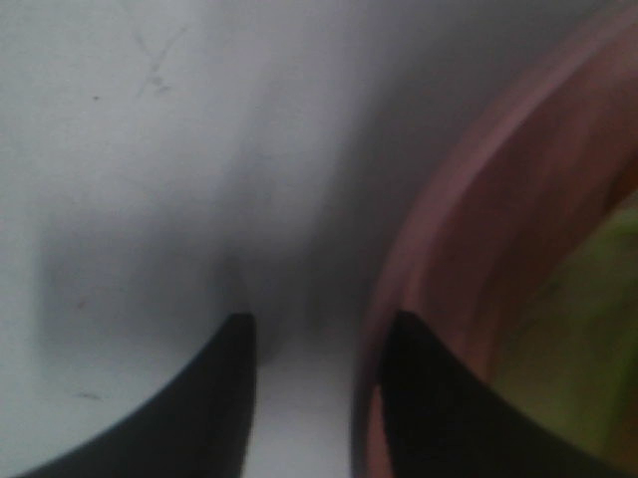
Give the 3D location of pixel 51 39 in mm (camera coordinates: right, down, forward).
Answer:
(-53, -36, 100)

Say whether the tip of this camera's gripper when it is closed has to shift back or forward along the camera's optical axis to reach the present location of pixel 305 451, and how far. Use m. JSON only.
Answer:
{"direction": "forward", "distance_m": 0.022}

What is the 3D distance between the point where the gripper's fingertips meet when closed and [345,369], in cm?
1.9

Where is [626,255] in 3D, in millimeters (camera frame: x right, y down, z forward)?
(65, 7, 106)

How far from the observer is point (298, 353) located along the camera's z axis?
132 mm

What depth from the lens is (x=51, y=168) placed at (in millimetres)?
108

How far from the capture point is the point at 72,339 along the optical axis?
0.121 meters

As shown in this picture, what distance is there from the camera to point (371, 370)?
0.438ft

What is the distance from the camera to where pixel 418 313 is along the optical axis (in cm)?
12.2

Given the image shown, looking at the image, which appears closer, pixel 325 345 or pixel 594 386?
pixel 594 386

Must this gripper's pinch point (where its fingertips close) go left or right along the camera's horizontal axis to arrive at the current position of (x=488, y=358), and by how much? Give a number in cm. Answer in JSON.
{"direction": "right", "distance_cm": 4.1}

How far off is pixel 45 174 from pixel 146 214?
2.2cm

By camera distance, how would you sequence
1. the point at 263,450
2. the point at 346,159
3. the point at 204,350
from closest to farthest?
the point at 204,350 < the point at 346,159 < the point at 263,450

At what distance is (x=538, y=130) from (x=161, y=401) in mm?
92

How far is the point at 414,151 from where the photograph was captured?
0.390 feet

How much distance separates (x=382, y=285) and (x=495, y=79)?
0.057 metres

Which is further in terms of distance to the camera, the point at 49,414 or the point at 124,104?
the point at 49,414

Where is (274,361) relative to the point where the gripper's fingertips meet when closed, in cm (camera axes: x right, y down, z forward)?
(-1.2, 0.6, 1.1)

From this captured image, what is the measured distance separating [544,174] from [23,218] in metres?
0.115

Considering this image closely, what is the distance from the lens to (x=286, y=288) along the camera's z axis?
125 mm

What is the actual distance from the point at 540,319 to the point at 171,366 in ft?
0.295

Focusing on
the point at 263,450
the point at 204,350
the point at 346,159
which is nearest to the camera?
the point at 204,350

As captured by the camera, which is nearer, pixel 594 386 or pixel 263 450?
pixel 594 386

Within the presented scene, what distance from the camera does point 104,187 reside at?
0.111 m

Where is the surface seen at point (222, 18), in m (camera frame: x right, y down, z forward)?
(-0.020, -0.042, 0.104)

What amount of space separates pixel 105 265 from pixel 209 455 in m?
0.062

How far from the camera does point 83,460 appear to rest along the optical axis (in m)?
0.062
